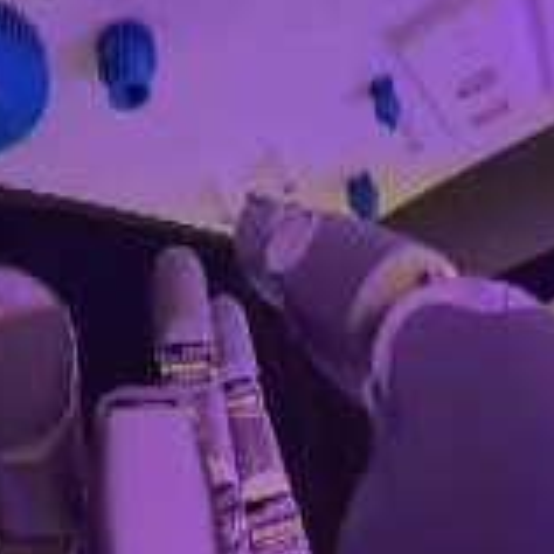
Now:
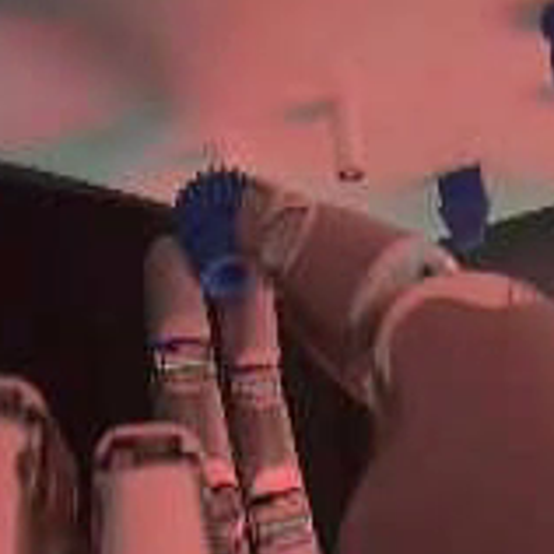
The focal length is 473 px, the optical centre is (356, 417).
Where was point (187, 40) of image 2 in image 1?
[201, 138]
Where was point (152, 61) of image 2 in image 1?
[184, 149]
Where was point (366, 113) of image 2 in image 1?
[292, 157]
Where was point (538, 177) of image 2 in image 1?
[411, 171]
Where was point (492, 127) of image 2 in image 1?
[368, 147]
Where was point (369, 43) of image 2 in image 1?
[286, 124]
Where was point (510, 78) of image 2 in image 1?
[364, 121]
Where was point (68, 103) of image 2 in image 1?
[141, 173]
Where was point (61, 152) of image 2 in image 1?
[131, 200]
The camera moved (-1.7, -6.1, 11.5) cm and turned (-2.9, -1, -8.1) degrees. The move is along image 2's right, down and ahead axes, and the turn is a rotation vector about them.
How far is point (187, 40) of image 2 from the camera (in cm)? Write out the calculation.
In image 1: (201, 138)
Lens distortion: too large to triangulate
Depth by eye ≈ 9.0 cm
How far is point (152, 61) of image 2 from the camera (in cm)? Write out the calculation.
In image 1: (184, 149)
Lens distortion: too large to triangulate
Depth by eye ≈ 9.3 cm
